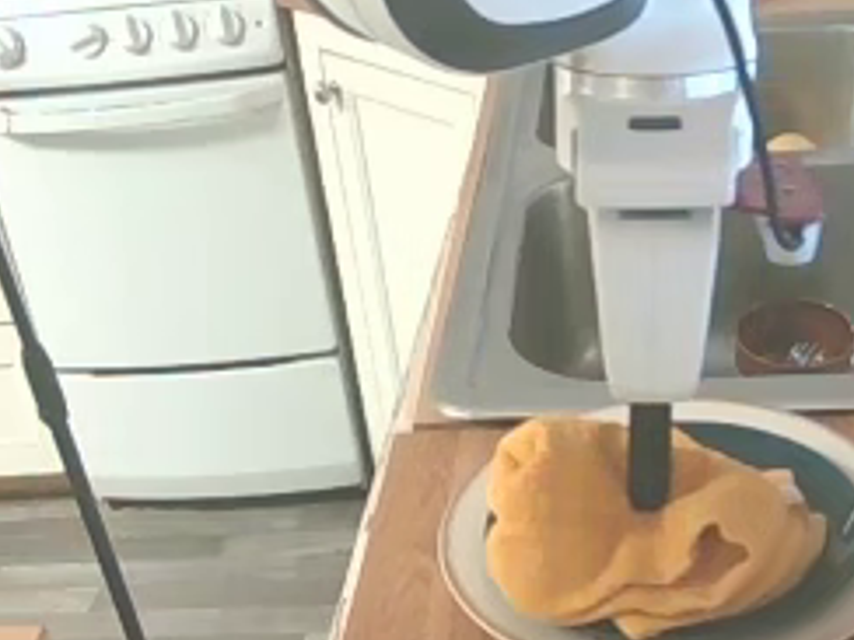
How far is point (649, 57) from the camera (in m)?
0.56
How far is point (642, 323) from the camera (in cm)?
55.0
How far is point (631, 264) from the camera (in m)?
0.55
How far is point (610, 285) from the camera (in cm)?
54.8
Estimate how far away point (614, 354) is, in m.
0.56
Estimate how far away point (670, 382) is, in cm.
55.7
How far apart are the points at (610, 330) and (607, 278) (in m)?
0.02
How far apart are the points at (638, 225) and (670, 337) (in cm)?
4.7
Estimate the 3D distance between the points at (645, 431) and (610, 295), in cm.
12.9
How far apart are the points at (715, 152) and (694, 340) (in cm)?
7.5
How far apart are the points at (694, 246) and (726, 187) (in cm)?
2.6
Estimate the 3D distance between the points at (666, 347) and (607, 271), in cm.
3.9
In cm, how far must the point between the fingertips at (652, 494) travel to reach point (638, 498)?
1.0
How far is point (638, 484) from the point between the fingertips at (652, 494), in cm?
1.6
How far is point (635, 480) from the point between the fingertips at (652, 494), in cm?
1.8
